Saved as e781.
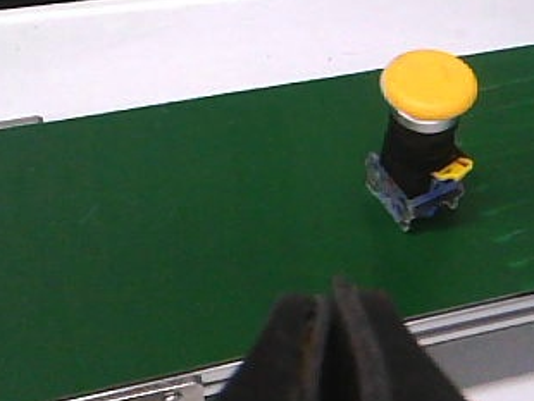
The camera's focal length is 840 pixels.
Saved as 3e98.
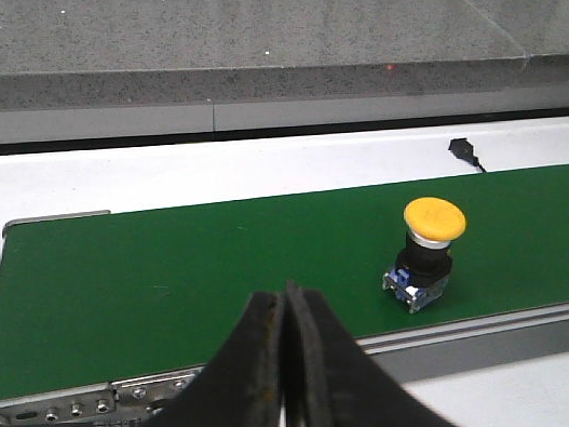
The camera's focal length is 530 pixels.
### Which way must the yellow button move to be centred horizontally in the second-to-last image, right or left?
Left.

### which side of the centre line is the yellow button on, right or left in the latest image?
Right.

